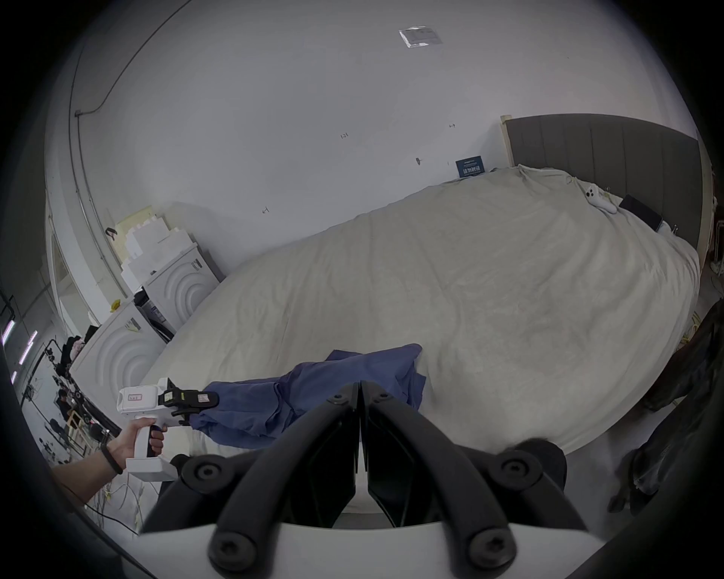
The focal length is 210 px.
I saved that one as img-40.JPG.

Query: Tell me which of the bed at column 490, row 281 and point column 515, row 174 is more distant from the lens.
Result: Point column 515, row 174.
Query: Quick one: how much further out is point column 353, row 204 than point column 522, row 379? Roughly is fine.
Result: Roughly 1018 mm.
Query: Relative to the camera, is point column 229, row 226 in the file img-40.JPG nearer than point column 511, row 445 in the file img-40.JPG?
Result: No.
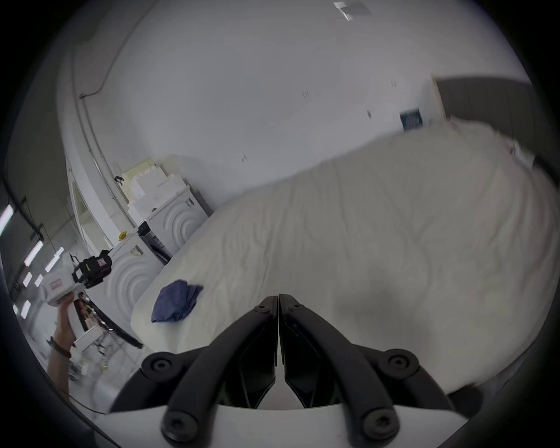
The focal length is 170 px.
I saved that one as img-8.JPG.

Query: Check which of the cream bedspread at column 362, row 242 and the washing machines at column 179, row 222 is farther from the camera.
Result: The washing machines.
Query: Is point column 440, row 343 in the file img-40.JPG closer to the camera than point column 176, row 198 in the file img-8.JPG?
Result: Yes.
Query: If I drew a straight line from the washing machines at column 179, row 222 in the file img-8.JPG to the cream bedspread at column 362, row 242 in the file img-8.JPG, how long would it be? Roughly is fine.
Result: Roughly 1336 mm.
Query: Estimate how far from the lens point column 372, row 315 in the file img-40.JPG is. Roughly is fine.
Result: Roughly 420 mm.
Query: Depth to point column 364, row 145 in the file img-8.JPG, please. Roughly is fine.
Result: Roughly 904 mm.
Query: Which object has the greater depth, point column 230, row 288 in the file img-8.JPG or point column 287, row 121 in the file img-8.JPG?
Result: Point column 287, row 121 in the file img-8.JPG.
